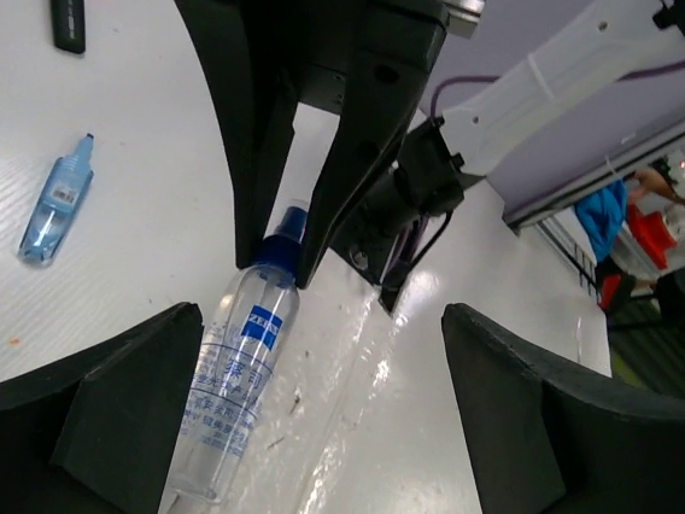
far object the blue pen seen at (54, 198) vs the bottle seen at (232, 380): The blue pen.
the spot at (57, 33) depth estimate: 39 cm.
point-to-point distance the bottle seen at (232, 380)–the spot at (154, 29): 44 cm.
